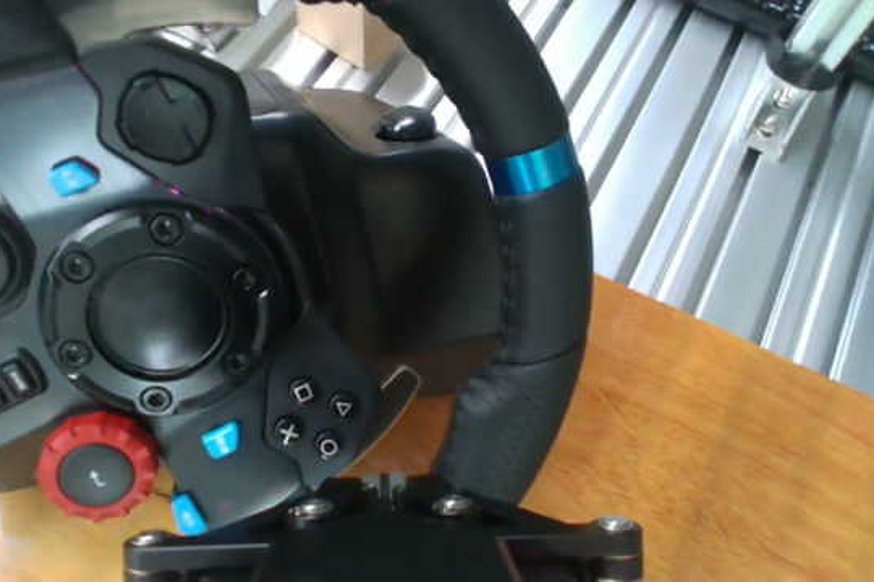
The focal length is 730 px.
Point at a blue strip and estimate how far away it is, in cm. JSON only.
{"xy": [538, 167], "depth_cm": 19.7}
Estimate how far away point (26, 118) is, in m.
0.21
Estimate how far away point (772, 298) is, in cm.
42.9
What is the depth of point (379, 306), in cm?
30.8
